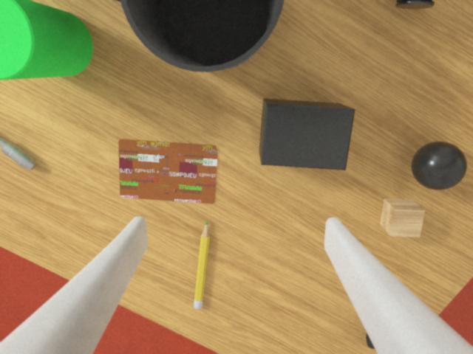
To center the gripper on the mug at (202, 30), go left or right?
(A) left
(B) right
A
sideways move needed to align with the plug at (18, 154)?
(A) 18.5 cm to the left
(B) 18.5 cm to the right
A
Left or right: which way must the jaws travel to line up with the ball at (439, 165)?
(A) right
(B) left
A
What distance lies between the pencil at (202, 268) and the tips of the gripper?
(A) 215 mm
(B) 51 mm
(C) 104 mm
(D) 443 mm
A
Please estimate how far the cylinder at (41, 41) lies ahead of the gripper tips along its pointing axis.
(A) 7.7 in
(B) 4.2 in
B
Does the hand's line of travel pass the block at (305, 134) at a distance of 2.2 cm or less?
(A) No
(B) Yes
A
